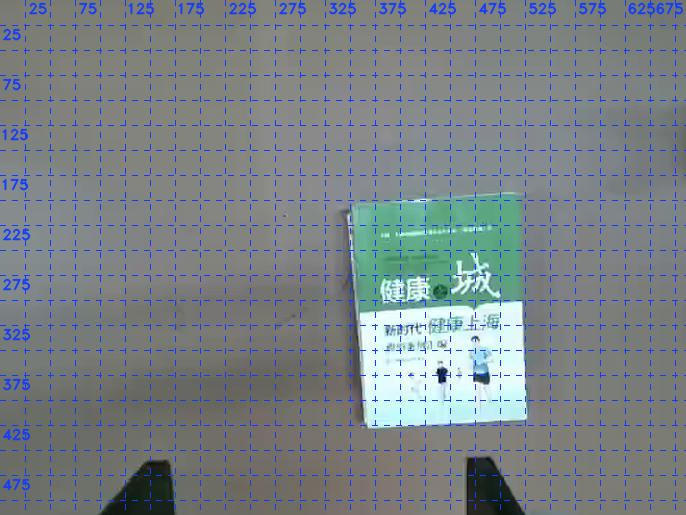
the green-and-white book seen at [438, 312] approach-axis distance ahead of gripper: 0.370m
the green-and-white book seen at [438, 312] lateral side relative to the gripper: right
